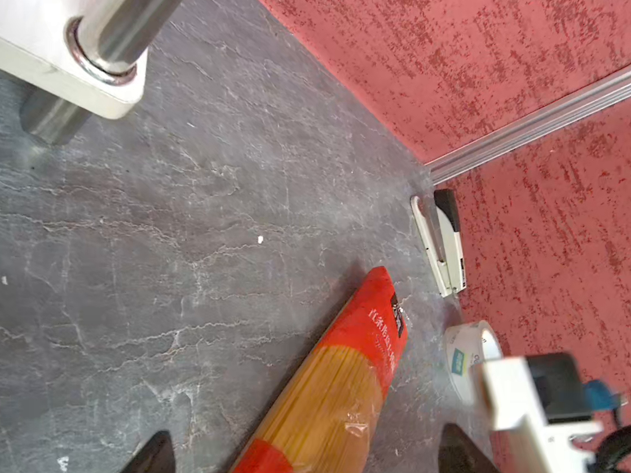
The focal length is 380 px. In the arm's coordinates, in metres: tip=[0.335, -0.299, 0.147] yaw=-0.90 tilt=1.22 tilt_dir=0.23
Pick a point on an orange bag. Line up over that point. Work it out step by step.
Orange bag: at (298, 468)
Going straight down, the gripper lands at: (68, 466)
Offset right in the picture ≈ 0.121 m
Offset up in the picture ≈ 0.000 m
Picture right, in the arm's axes = (cos(yaw), sin(yaw)) = (cos(-0.90), sin(-0.90)) = (0.622, -0.783)
Picture up, in the arm's axes = (-sin(yaw), cos(yaw)) = (0.783, 0.622)
Move = offset right · picture right + offset up · picture up = 0.121 · (0.622, -0.783) + 0.000 · (0.783, 0.622) = (0.075, -0.095) m
New position = tip + move = (0.335, -0.299) + (0.075, -0.095) = (0.410, -0.394) m
Distance to move = √(0.075² + (-0.095)²) = 0.121 m
Lined up before moving (within 0.02 m)? 0.121 ≥ 0.02, so no
